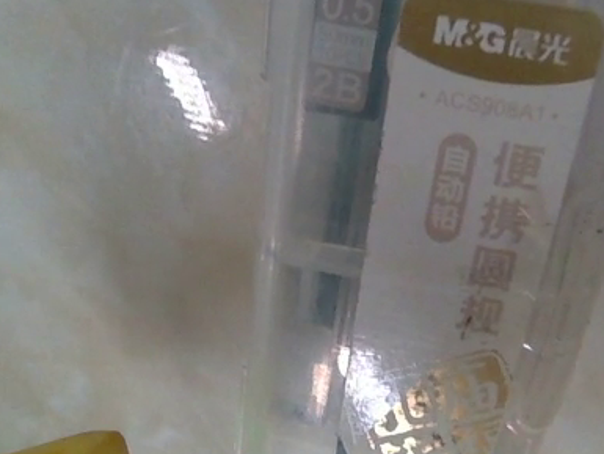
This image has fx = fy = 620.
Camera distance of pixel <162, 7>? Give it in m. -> Approximately 0.091 meters.
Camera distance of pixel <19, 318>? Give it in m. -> Approximately 0.118 meters.
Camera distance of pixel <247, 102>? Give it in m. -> Approximately 0.093 meters.
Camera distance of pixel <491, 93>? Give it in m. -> Approximately 0.067 meters.
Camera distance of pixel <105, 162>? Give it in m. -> Approximately 0.103 meters.
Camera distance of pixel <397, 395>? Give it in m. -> Approximately 0.084 meters.
